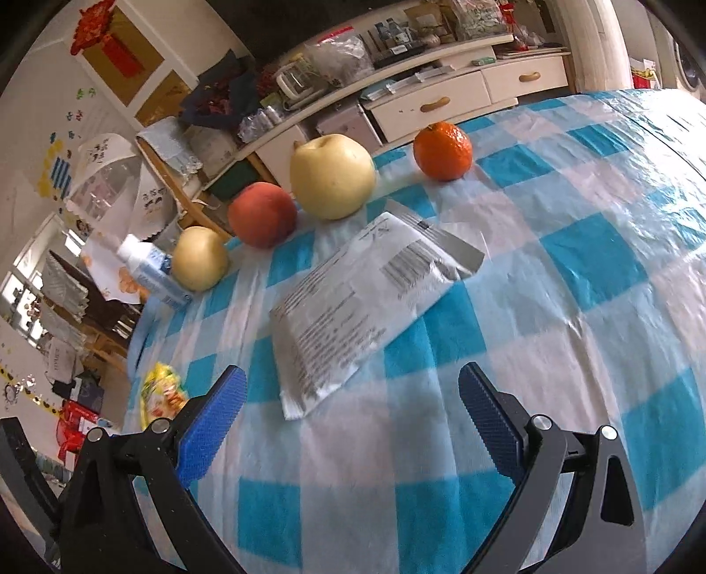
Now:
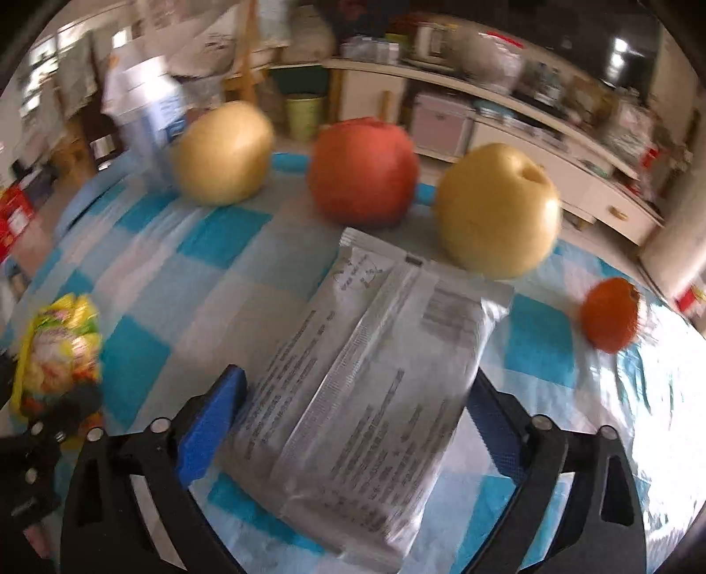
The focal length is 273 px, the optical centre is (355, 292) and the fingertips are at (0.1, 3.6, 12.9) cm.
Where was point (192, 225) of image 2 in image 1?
[205, 303]
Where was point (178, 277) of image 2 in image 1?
[210, 326]
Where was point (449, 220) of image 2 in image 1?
[305, 206]
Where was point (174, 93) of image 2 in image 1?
[152, 248]
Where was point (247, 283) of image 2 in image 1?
[240, 302]
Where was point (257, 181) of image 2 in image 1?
[222, 260]
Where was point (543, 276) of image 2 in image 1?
[391, 177]
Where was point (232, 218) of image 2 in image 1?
[222, 285]
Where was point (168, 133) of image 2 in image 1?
[164, 269]
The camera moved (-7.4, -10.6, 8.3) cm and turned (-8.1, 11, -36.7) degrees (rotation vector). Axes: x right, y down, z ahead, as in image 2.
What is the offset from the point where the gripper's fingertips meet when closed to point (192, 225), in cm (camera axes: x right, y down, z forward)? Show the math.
In image 1: (205, 303)
Lens distortion: too large to triangulate
Depth by eye ~ 17.5 cm
Right of the camera ~ -12.3 cm
Down from the camera ~ -5.0 cm
From the fingertips = (right, down, depth) - fingertips = (-12.3, -5.0, 17.5) - (0.1, 3.6, 12.9) = (-12.4, -8.6, 4.6) cm
Between the fingers? no
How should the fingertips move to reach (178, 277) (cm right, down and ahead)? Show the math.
In image 1: (210, 326)
Lens distortion: too large to triangulate
Depth by eye ~ 14.7 cm
Right of the camera ~ -11.3 cm
Down from the camera ~ -0.9 cm
From the fingertips = (right, down, depth) - fingertips = (-11.3, -0.9, 14.7) - (0.1, 3.6, 12.9) = (-11.4, -4.5, 1.8) cm
Between the fingers? no
